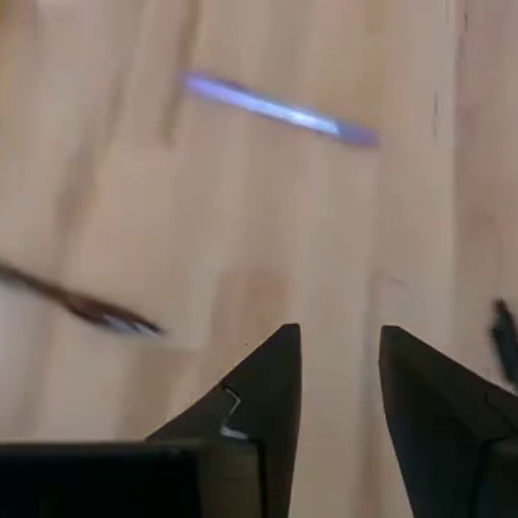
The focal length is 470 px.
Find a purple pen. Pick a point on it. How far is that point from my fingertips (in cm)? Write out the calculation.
Where the fingertips would meet: at (340, 344), depth ≈ 11.0 cm
Purple pen: at (215, 88), depth ≈ 30.8 cm
Forward = object depth − fingertip depth = 30.8 − 11.0 = 19.8 cm
Right of the fingertips ≈ -6.5 cm
Down from the fingertips ≈ -13.5 cm
Straight-line distance = √(forward² + right² + down²) = √(19.8² + (-6.5)² + (-13.5)²) = 24.8 cm
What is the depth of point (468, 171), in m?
0.281
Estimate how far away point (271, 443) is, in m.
0.063
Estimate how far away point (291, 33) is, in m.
0.319
